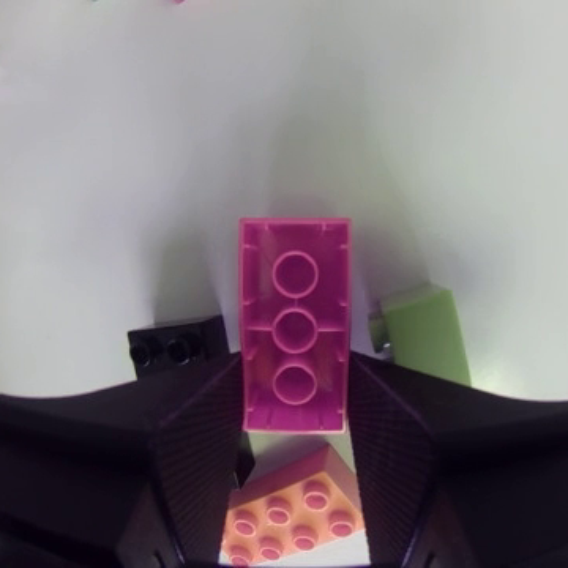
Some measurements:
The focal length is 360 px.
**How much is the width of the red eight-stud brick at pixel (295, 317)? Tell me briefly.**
Around 32 mm, I'd say.

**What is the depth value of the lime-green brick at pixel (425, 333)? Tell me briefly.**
96 mm.

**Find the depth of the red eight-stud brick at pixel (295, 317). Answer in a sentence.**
I'd say 103 mm.

